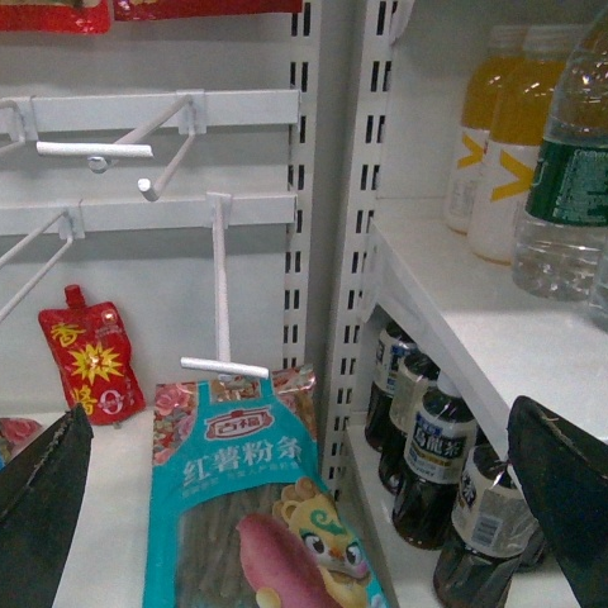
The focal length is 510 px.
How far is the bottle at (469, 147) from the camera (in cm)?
44.6
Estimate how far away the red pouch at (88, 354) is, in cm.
59.3
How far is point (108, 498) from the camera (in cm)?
52.7
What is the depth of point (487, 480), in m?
0.39
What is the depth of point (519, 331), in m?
0.35
